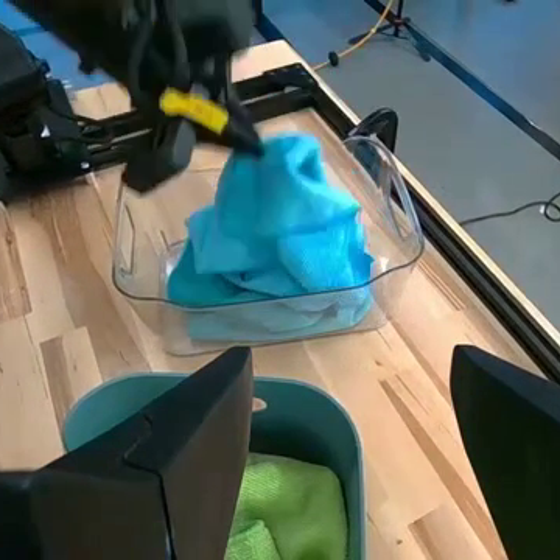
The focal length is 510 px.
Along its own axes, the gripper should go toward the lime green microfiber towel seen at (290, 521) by 2.5 centimeters to the left and 19.6 centimeters down.
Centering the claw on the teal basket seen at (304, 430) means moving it 1.6 centimeters to the left and 16.6 centimeters down.
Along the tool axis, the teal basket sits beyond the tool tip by 19.6 centimeters.
